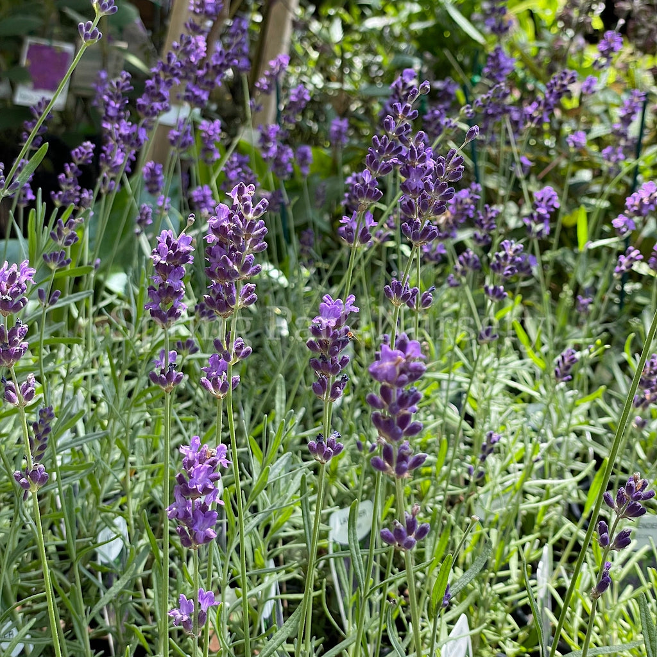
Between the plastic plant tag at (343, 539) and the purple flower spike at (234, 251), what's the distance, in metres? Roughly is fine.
As the crow flies, the plastic plant tag at (343, 539) to the purple flower spike at (234, 251) is 0.18 m.

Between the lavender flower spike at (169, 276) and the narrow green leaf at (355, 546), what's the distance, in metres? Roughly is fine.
As the crow flies, the lavender flower spike at (169, 276) to the narrow green leaf at (355, 546) is 0.12 m.

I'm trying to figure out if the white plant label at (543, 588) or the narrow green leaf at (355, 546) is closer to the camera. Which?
Weighing the white plant label at (543, 588) against the narrow green leaf at (355, 546) for camera distance, the nearer is the narrow green leaf.

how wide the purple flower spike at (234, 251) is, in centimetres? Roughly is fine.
The estimated width of the purple flower spike at (234, 251) is 2 cm.

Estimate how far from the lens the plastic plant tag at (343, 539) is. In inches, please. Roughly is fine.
Relative to the camera, the plastic plant tag at (343, 539) sits at a depth of 19 in.

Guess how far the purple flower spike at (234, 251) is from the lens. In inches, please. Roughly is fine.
Relative to the camera, the purple flower spike at (234, 251) sits at a depth of 14 in.

